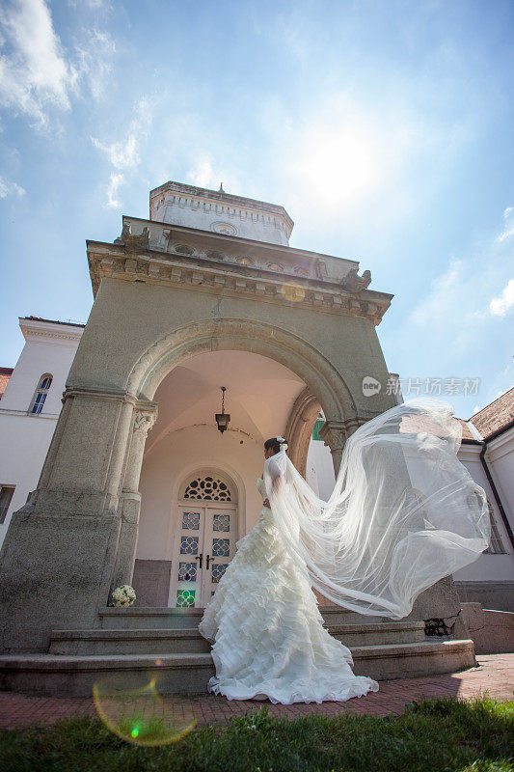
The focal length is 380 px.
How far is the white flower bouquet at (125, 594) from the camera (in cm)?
435.5
